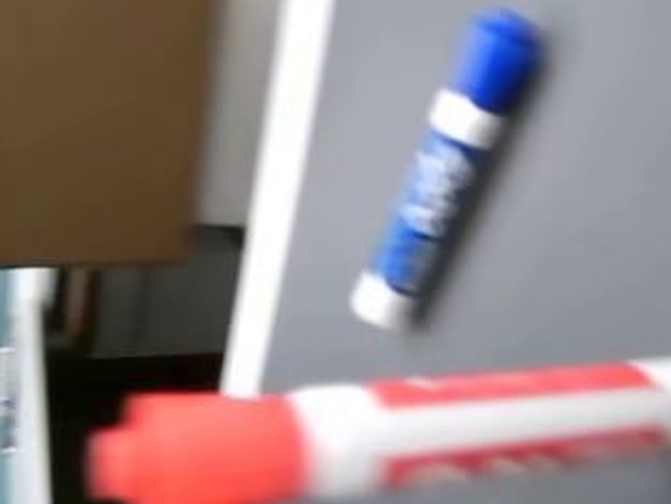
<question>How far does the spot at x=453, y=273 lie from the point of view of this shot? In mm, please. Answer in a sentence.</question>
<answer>The spot at x=453, y=273 has a depth from the camera of 234 mm.</answer>
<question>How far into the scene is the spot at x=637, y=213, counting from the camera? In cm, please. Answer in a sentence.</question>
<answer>The z-distance from the camera to the spot at x=637, y=213 is 16.1 cm.</answer>
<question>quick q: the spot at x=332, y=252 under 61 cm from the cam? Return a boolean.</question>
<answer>True</answer>
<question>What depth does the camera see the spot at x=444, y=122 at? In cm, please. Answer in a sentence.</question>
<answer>From the viewpoint of this photo, the spot at x=444, y=122 is 20.5 cm away.</answer>
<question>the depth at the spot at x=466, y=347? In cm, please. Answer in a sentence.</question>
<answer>The z-distance from the camera to the spot at x=466, y=347 is 22.9 cm.</answer>
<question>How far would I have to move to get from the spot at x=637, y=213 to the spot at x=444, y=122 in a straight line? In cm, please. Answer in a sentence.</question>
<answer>The real-world distance between the spot at x=637, y=213 and the spot at x=444, y=122 is approximately 6.4 cm.</answer>
